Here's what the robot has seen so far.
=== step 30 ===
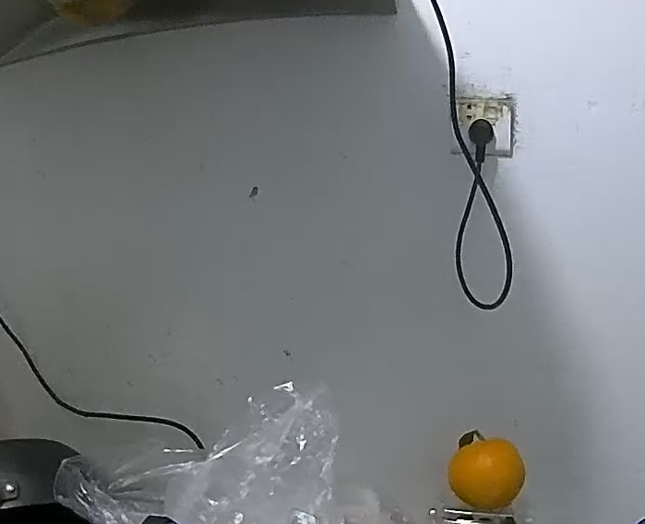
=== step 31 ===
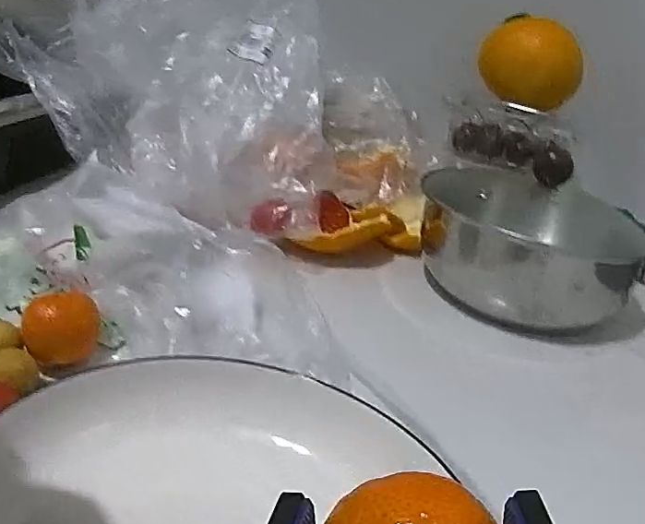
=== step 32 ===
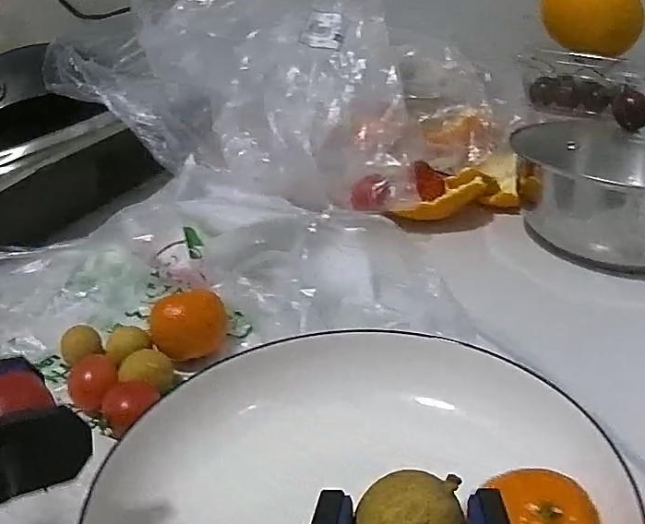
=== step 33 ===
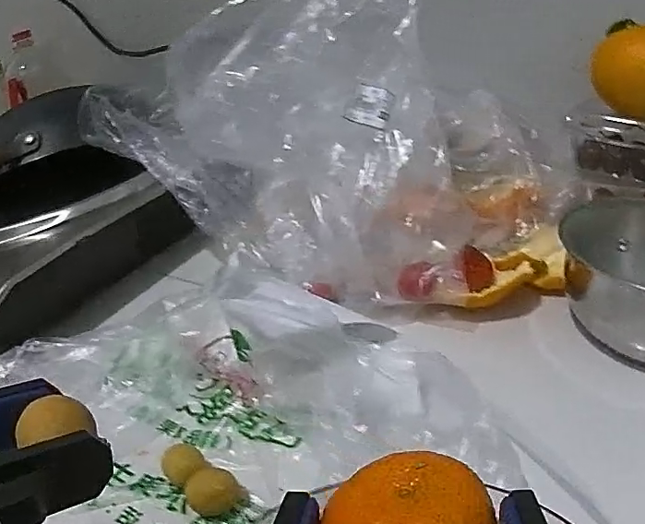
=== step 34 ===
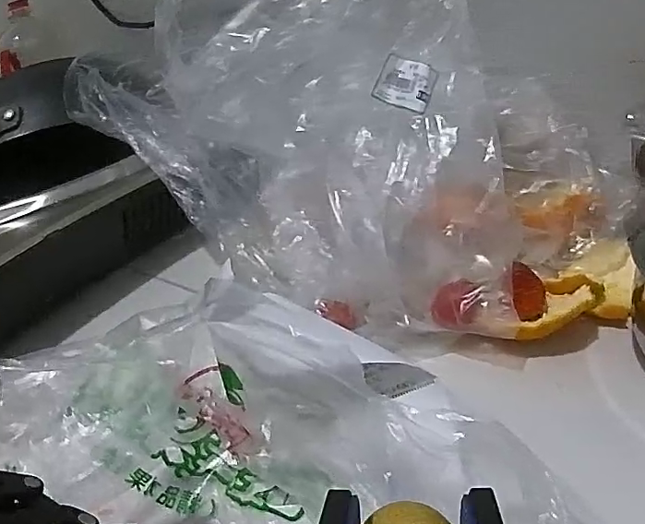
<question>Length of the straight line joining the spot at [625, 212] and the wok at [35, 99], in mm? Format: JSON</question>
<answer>{"answer_mm": 527}</answer>
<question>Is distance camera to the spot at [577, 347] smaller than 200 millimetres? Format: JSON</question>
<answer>{"answer": false}</answer>
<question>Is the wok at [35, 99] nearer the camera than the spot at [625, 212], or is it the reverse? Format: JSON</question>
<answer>{"answer": "spot at [625, 212]"}</answer>
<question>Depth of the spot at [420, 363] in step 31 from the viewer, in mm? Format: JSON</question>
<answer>{"answer_mm": 296}</answer>
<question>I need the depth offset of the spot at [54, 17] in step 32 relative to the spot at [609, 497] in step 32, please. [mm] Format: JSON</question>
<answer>{"answer_mm": 631}</answer>
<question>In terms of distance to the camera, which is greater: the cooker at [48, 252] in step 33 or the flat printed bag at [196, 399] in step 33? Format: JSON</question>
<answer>{"answer": "cooker"}</answer>
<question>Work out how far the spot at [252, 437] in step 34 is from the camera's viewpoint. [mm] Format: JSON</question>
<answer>{"answer_mm": 244}</answer>
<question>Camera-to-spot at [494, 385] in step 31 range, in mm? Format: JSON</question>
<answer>{"answer_mm": 284}</answer>
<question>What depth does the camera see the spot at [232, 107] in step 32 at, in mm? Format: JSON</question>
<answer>{"answer_mm": 412}</answer>
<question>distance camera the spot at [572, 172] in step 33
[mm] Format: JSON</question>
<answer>{"answer_mm": 485}</answer>
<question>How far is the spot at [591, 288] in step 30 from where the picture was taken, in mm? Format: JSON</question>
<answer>{"answer_mm": 743}</answer>
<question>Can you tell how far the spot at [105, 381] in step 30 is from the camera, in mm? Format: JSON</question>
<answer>{"answer_mm": 873}</answer>
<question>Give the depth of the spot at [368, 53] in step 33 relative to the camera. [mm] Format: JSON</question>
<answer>{"answer_mm": 387}</answer>
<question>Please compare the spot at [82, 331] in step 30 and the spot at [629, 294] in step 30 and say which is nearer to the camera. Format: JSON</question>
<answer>{"answer": "spot at [629, 294] in step 30"}</answer>
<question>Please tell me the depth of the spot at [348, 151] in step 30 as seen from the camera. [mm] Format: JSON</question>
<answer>{"answer_mm": 832}</answer>
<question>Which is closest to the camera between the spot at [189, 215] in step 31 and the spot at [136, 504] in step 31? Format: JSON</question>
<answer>{"answer": "spot at [136, 504] in step 31"}</answer>
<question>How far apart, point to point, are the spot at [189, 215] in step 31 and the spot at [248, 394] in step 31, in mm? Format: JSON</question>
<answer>{"answer_mm": 201}</answer>
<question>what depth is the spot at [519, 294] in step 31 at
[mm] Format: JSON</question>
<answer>{"answer_mm": 324}</answer>
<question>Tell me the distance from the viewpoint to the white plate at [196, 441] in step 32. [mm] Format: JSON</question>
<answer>{"answer_mm": 203}</answer>
